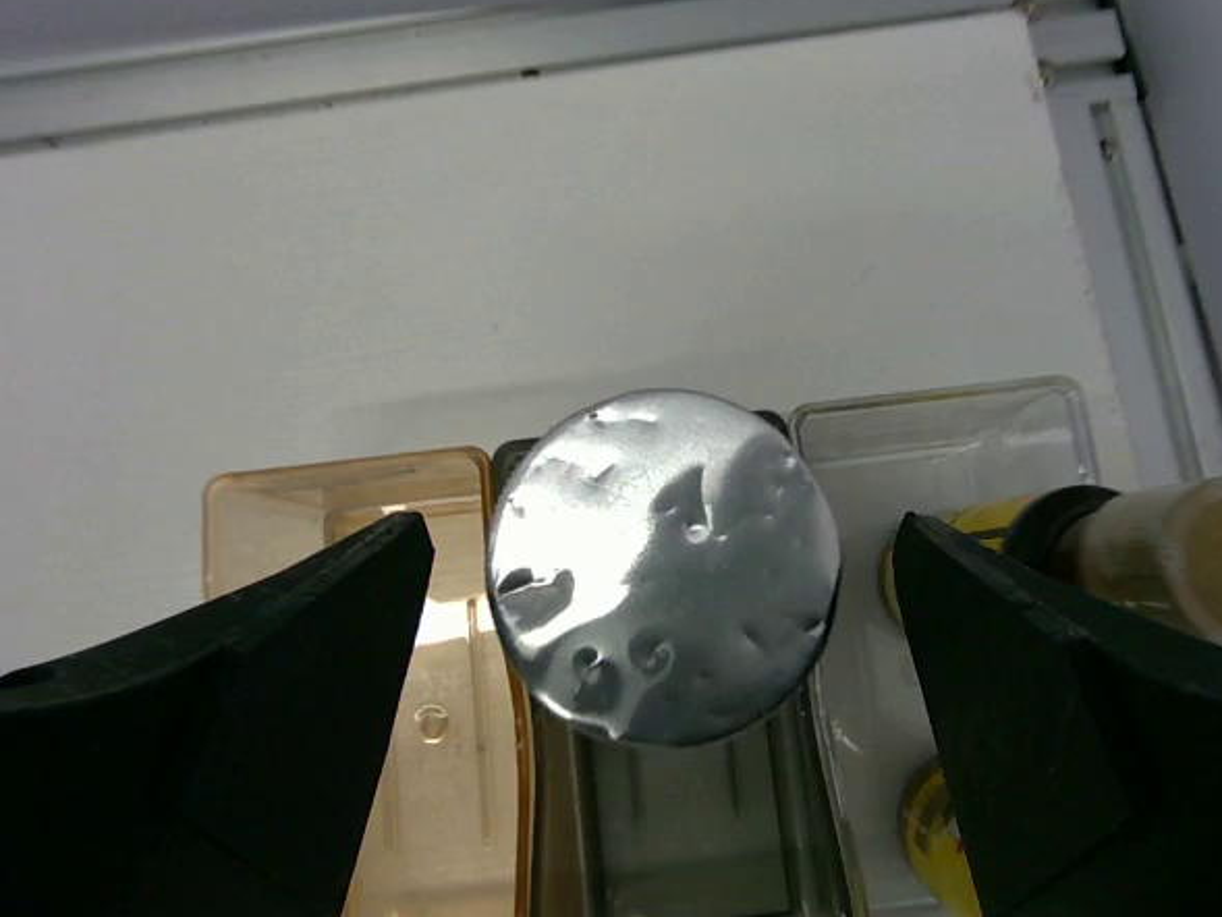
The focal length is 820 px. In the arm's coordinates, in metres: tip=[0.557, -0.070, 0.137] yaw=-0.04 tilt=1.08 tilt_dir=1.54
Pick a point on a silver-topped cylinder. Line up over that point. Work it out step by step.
Silver-topped cylinder: at (664, 586)
Going straight down, the gripper lands at: (656, 530)
Gap right in the picture ≈ 0.002 m
Gap up in the picture ≈ -0.011 m
Picture right, in the arm's axes = (cos(yaw), sin(yaw)) = (cos(-0.04), sin(-0.04)) = (0.999, -0.040)
Picture up, in the arm's axes = (-sin(yaw), cos(yaw)) = (0.040, 0.999)
Move = gap right · picture right + gap up · picture up = 0.002 · (0.999, -0.040) + (-0.011) · (0.040, 0.999) = (0.002, -0.011) m
New position = tip + move = (0.557, -0.070) + (0.002, -0.011) = (0.559, -0.081) m
Distance to move = √(0.002² + (-0.011)²) = 0.011 m
Lined up already (within 0.02 m)? 0.011 < 0.02, so yes
